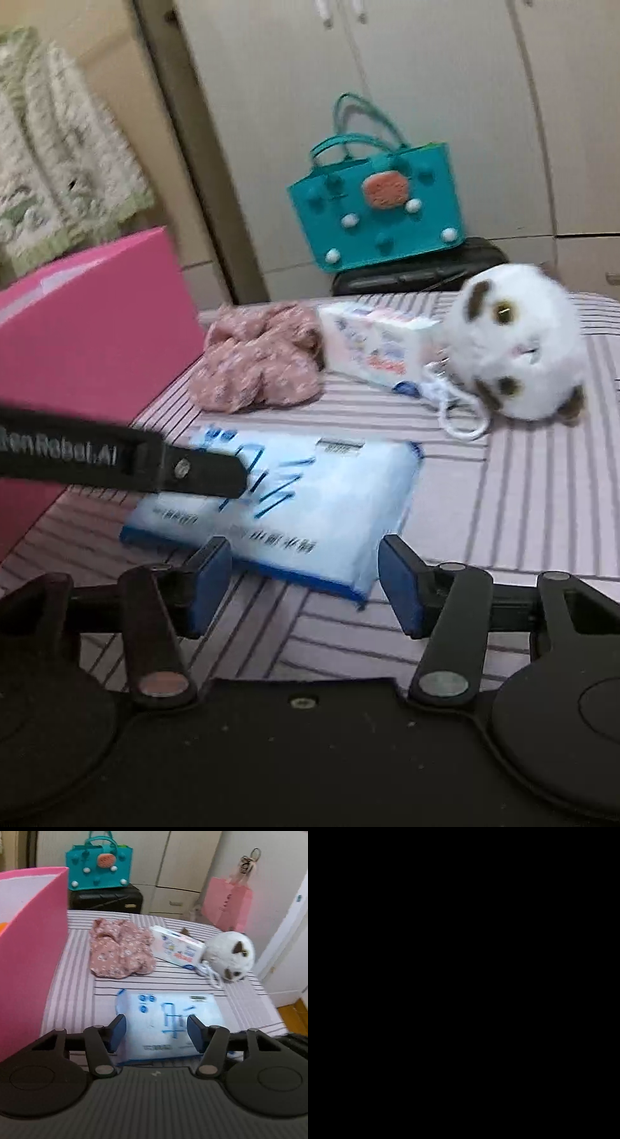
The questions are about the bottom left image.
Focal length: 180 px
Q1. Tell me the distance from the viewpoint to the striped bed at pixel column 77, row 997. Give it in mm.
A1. 185 mm, roughly.

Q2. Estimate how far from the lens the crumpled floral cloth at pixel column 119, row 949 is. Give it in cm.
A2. 20.8 cm from the camera.

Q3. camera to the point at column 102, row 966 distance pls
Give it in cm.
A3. The camera is 20.2 cm from the point at column 102, row 966.

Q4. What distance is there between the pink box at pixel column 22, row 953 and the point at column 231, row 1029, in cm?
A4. Estimated: 23.4 cm.

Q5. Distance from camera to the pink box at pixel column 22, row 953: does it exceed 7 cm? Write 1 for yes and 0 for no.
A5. 1

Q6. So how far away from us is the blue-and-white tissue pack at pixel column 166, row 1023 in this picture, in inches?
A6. Roughly 6.2 in from the viewpoint.

